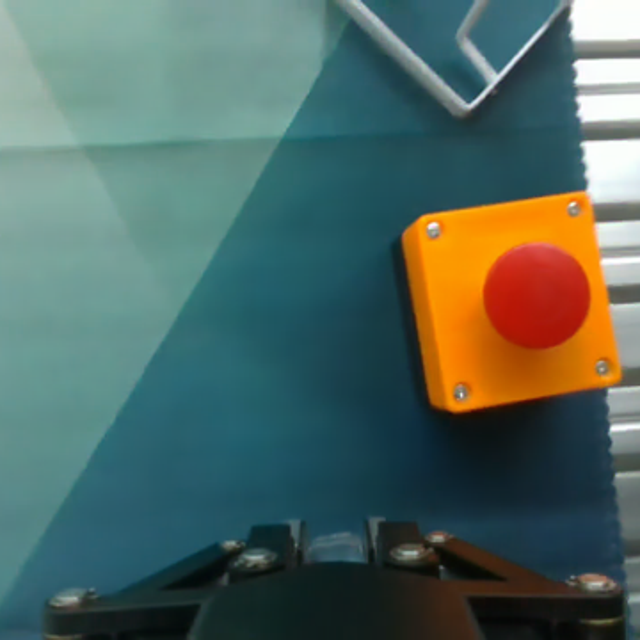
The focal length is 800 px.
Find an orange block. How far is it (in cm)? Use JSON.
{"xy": [504, 258], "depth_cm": 29.4}
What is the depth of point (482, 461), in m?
0.37
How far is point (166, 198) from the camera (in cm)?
36.6
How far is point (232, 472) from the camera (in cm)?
36.1
